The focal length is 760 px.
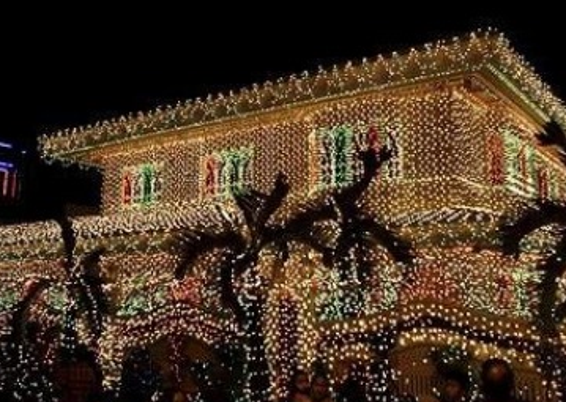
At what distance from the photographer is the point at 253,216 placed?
41.9ft

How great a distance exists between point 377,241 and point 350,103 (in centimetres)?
459

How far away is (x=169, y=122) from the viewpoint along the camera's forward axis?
17.9m

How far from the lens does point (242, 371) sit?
38.1 ft

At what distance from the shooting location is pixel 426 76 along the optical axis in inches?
579

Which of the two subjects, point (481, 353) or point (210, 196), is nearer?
point (481, 353)

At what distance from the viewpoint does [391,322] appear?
11131 mm

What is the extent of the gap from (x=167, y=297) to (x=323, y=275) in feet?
16.2

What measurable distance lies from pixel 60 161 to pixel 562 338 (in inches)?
566

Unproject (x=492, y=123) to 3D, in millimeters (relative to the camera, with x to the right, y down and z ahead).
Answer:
(4503, -1661, 16424)

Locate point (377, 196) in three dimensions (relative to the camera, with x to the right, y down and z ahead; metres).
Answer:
(1.88, -0.09, 15.10)

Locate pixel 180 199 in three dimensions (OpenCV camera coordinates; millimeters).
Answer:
(-2508, -39, 18409)

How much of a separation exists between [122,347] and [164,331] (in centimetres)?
121

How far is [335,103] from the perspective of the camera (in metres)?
16.2

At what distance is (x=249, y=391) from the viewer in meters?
11.5

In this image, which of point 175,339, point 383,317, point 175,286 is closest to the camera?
point 383,317

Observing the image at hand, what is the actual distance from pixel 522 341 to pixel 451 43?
637 cm

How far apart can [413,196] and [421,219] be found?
1692mm

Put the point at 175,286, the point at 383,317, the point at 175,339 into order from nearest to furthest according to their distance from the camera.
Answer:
the point at 383,317
the point at 175,339
the point at 175,286

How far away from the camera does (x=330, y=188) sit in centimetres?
1573

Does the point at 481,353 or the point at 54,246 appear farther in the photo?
the point at 54,246

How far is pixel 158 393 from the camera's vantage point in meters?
11.8

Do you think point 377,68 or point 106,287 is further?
point 106,287
